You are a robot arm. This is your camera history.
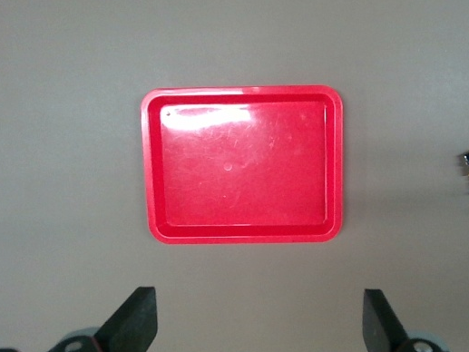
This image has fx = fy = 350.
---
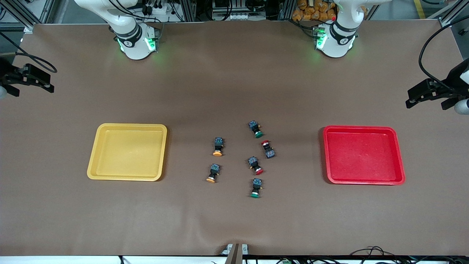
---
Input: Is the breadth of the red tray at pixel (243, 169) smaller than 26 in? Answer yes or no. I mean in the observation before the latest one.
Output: Yes.
